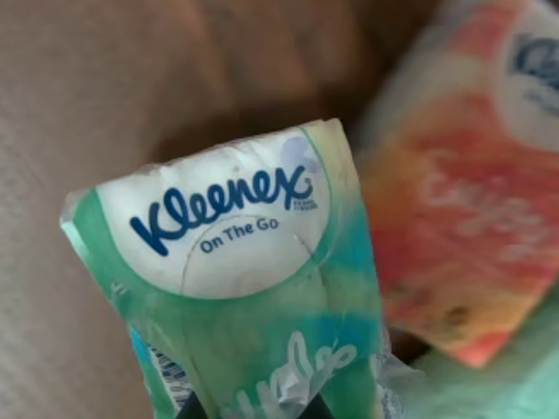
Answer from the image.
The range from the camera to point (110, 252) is 0.083 m.
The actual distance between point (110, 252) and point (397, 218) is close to 0.063 m.
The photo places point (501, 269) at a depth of 0.124 m.
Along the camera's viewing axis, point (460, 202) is 0.121 m out.
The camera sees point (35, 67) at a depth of 0.119 m.
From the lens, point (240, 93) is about 0.131 m away.
